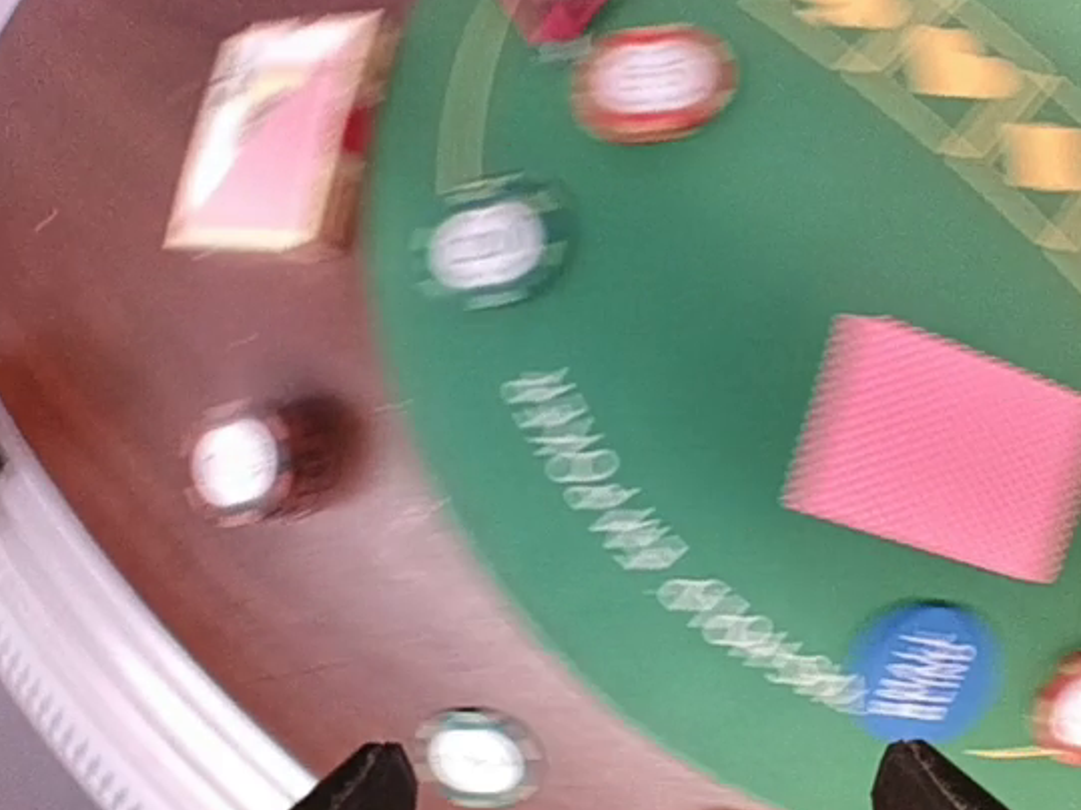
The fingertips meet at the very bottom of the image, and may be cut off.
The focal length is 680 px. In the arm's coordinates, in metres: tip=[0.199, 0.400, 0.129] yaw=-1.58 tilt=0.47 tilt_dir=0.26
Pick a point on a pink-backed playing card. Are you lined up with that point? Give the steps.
Pink-backed playing card: at (937, 450)
Spot straight below the gripper: (693, 616)
Gap right in the picture ≈ 0.078 m
Gap up in the picture ≈ 0.050 m
Picture right, in the arm's axes = (cos(yaw), sin(yaw)) = (cos(-1.58), sin(-1.58)) = (-0.009, -1.000)
Picture up, in the arm's axes = (-sin(yaw), cos(yaw)) = (1.000, -0.009)
Move = gap right × picture right + gap up × picture up = 0.078 × (-0.009, -1.000) + 0.050 × (1.000, -0.009) = (0.049, -0.078) m
Goal = tip + move = (0.199, 0.400) + (0.049, -0.078) = (0.248, 0.322) m
Distance to move = √(0.049² + (-0.078)²) = 0.092 m
Lined up (within 0.02 m)? 0.092 ≥ 0.02, so no
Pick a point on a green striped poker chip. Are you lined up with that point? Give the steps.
Green striped poker chip: at (496, 245)
Spot straight below the gripper: (693, 616)
Gap right in the picture ≈ -0.057 m
Gap up in the picture ≈ 0.116 m
Picture right, in the arm's axes = (cos(yaw), sin(yaw)) = (cos(-1.58), sin(-1.58)) = (-0.009, -1.000)
Picture up, in the arm's axes = (-sin(yaw), cos(yaw)) = (1.000, -0.009)
Move = gap right × picture right + gap up × picture up = -0.057 × (-0.009, -1.000) + 0.116 × (1.000, -0.009) = (0.117, 0.056) m
Goal = tip + move = (0.199, 0.400) + (0.117, 0.056) = (0.316, 0.456) m
Distance to move = √(0.117² + 0.056²) = 0.130 m
Lined up (within 0.02 m)? 0.130 ≥ 0.02, so no
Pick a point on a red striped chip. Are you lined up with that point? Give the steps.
Red striped chip: at (652, 85)
Spot straight below the gripper: (693, 616)
Gap right in the picture ≈ -0.006 m
Gap up in the picture ≈ 0.166 m
Picture right, in the arm's axes = (cos(yaw), sin(yaw)) = (cos(-1.58), sin(-1.58)) = (-0.009, -1.000)
Picture up, in the arm's axes = (-sin(yaw), cos(yaw)) = (1.000, -0.009)
Move = gap right × picture right + gap up × picture up = -0.006 × (-0.009, -1.000) + 0.166 × (1.000, -0.009) = (0.166, 0.005) m
Goal = tip + move = (0.199, 0.400) + (0.166, 0.005) = (0.365, 0.405) m
Distance to move = √(0.166² + 0.005²) = 0.166 m
Lined up (within 0.02 m)? 0.166 ≥ 0.02, so no
